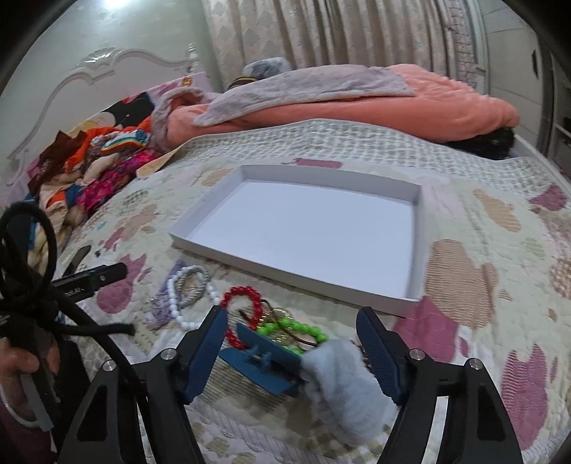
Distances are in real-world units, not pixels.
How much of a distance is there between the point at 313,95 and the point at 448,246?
55.9 cm

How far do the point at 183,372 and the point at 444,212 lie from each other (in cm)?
37.4

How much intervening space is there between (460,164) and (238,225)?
0.523 meters

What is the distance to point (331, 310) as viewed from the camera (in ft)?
0.701

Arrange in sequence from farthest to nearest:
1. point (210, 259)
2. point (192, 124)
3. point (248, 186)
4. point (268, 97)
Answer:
point (192, 124) → point (268, 97) → point (248, 186) → point (210, 259)

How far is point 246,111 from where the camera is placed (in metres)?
0.615

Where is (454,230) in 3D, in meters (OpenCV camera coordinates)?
(0.240, -0.033, 0.251)

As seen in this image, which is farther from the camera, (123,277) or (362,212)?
(362,212)

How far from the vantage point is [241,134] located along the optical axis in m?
0.649

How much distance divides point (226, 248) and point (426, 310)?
0.851 ft

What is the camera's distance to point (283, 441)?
0.129m

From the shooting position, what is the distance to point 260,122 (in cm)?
62.5

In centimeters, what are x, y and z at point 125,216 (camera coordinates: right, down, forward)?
(-42.9, -9.8, 46.3)

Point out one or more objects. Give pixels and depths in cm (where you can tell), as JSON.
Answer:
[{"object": "blue hair clip", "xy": [261, 361], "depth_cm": 15.1}, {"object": "purple tassel", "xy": [160, 308], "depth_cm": 23.4}, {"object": "red bead bracelet", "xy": [243, 307]}, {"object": "white shallow tray", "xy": [418, 246], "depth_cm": 23.2}, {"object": "pale fluffy scrunchie", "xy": [343, 382], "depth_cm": 12.3}]

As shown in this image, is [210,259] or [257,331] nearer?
[257,331]

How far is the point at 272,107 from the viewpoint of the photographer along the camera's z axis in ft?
1.902

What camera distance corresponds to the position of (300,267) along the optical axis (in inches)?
9.97

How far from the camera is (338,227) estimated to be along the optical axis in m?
0.290
